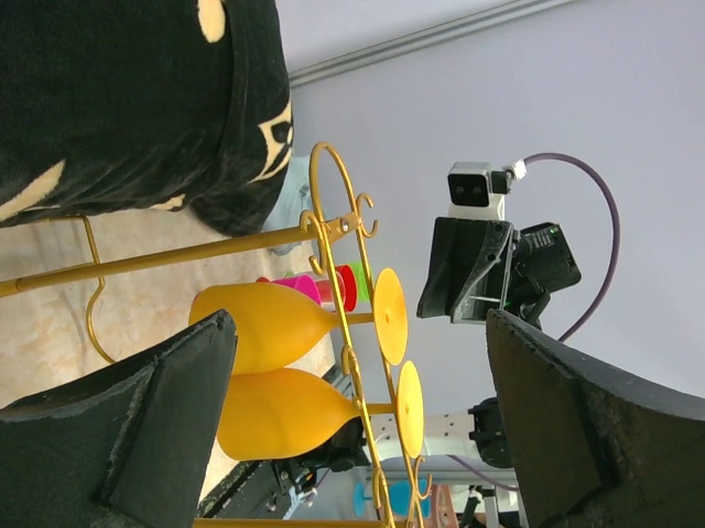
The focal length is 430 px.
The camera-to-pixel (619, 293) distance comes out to 91.4 cm.
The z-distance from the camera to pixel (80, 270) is 33.2 cm.
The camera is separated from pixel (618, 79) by 85.9 cm.
